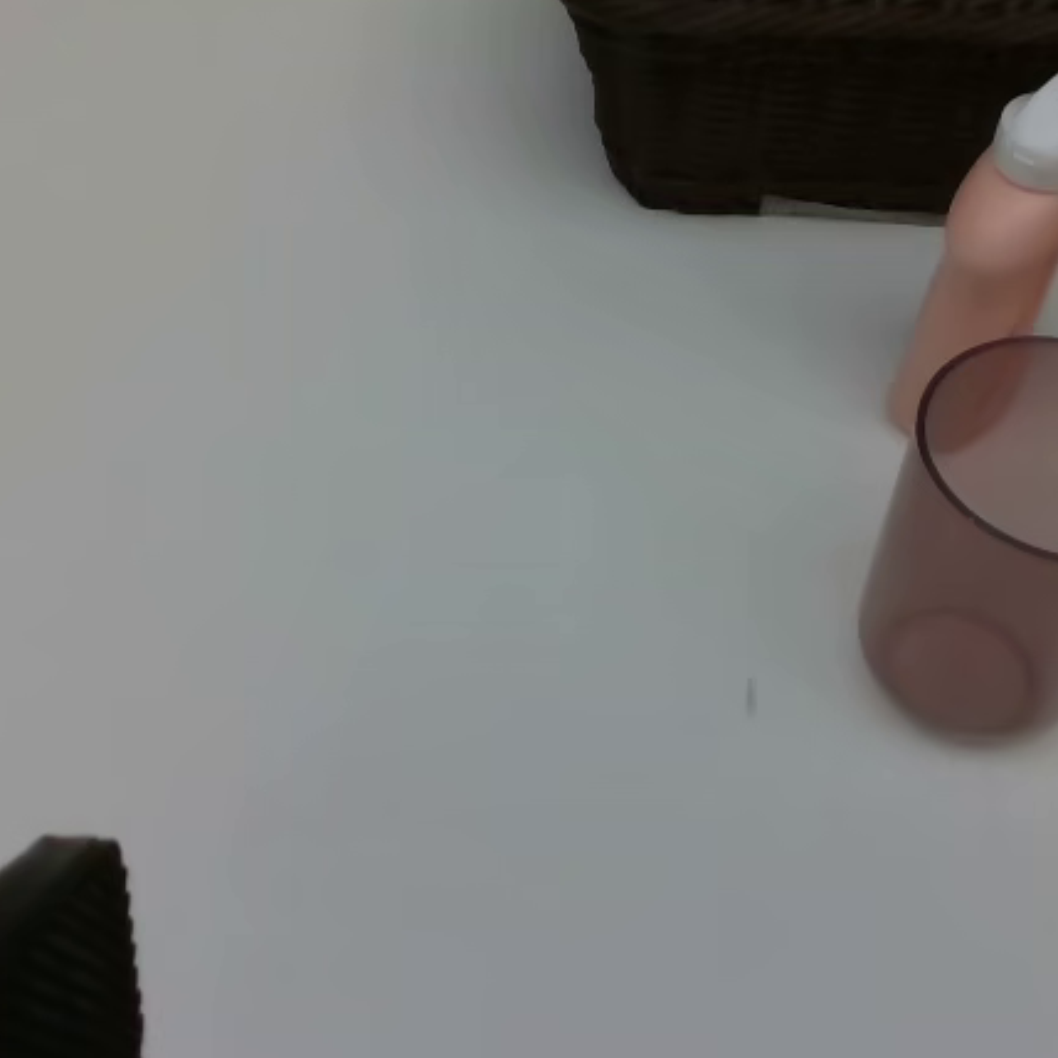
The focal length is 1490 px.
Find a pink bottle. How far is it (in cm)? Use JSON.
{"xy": [997, 255], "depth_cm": 41.1}
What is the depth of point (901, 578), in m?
0.379
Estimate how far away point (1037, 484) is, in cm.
38.0
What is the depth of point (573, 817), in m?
0.393
